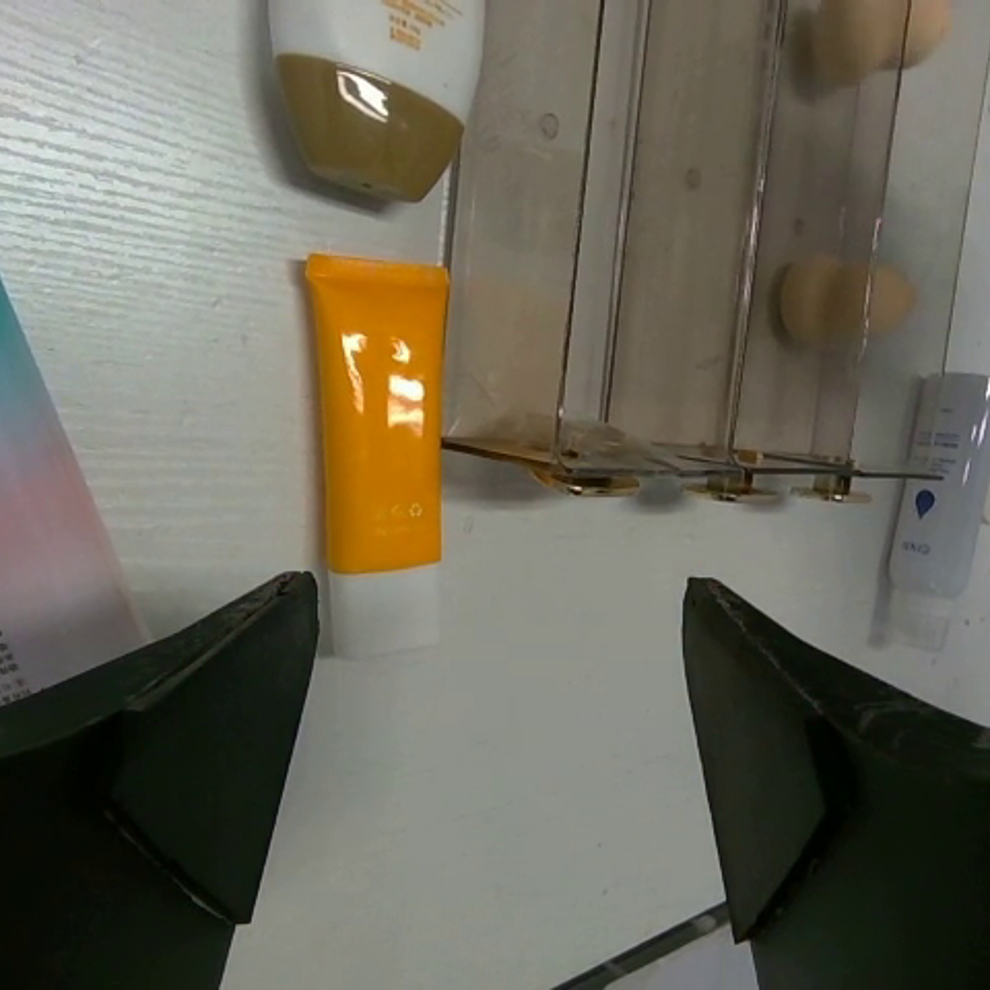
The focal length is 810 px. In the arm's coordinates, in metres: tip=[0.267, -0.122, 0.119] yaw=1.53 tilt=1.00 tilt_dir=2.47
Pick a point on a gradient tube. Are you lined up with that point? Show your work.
Gradient tube: at (7, 599)
Where the gripper would land if lowered vertically: (252, 523)
Gap right in the image ~ -0.067 m
Gap up in the image ~ -0.003 m
Image right, in the arm's axes = (cos(yaw), sin(yaw)) = (cos(1.53), sin(1.53)) = (0.041, 0.999)
Image up, in the arm's axes = (-sin(yaw), cos(yaw)) = (-0.999, 0.041)
Move = gap right * image right + gap up * image up = -0.067 * (0.041, 0.999) + (-0.003) * (-0.999, 0.041) = (0.000, -0.067) m
Target = tip + move = (0.267, -0.122) + (0.000, -0.067) = (0.267, -0.189) m
Distance to move = sqrt(0.000**2 + (-0.067)**2) = 0.067 m
Lined up (within 0.02 m)? 0.067 >= 0.02, so no
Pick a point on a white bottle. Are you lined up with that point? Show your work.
White bottle: at (960, 417)
Where the gripper would land if lowered vertically: (252, 523)
Gap right in the image ~ 0.401 m
Gap up in the image ~ 0.023 m
Image right, in the arm's axes = (cos(yaw), sin(yaw)) = (cos(1.53), sin(1.53)) = (0.041, 0.999)
Image up, in the arm's axes = (-sin(yaw), cos(yaw)) = (-0.999, 0.041)
Move = gap right * image right + gap up * image up = 0.401 * (0.041, 0.999) + 0.023 * (-0.999, 0.041) = (-0.007, 0.402) m
Target = tip + move = (0.267, -0.122) + (-0.007, 0.402) = (0.260, 0.280) m
Distance to move = sqrt((-0.007)**2 + 0.402**2) = 0.402 m
Lined up (within 0.02 m)? 0.402 >= 0.02, so no
